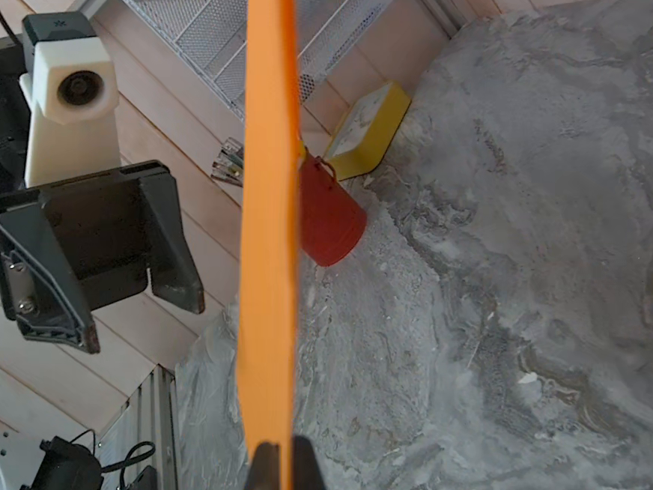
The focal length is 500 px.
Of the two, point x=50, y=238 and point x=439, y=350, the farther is point x=439, y=350.
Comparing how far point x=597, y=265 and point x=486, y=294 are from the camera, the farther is point x=486, y=294.
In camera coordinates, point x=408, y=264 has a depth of 54.4 cm.
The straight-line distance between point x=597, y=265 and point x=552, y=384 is 8.9 cm.
